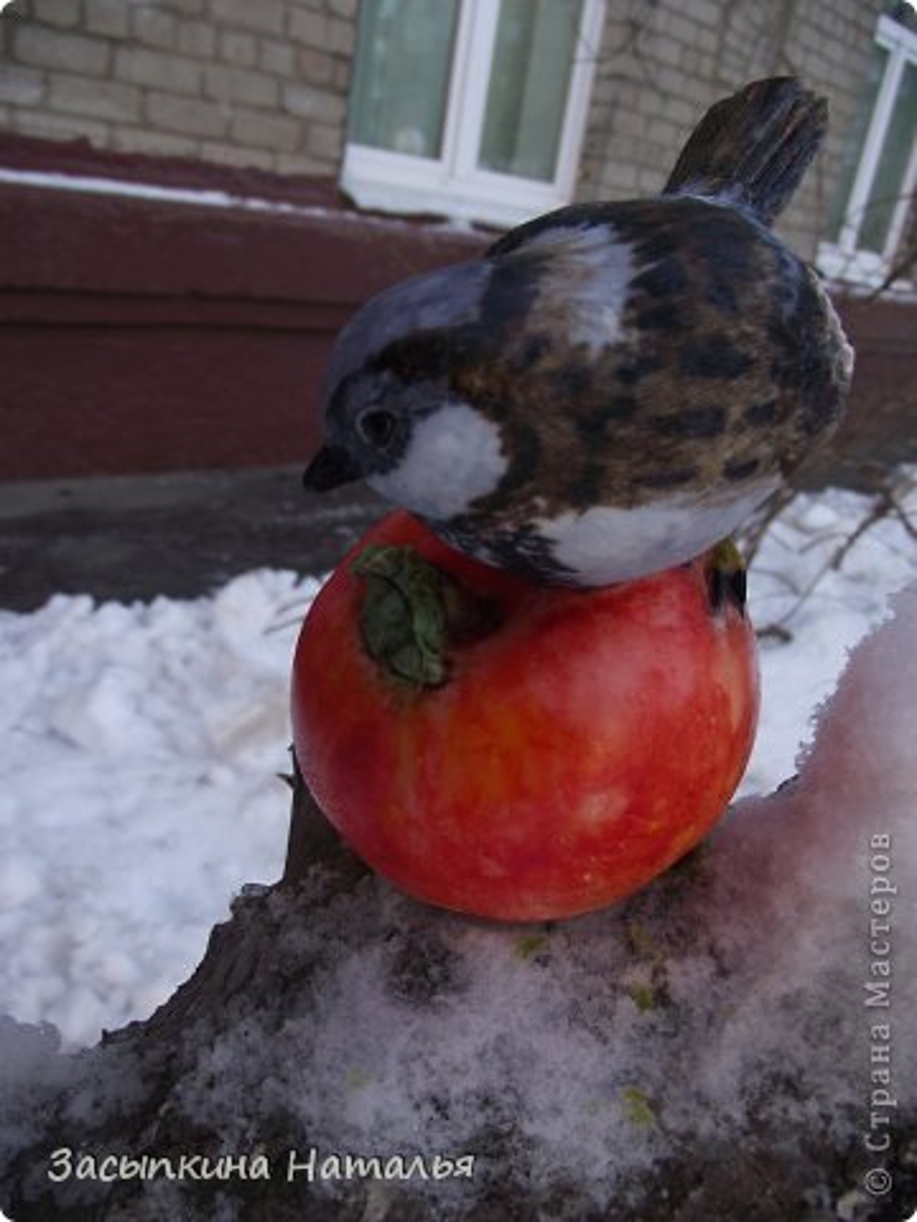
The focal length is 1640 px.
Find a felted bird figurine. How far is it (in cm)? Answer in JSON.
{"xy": [607, 367], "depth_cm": 26.8}
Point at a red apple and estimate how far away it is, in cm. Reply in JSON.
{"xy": [523, 724], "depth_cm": 29.9}
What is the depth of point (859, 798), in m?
0.337
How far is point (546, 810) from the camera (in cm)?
30.0
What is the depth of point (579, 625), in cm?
30.3
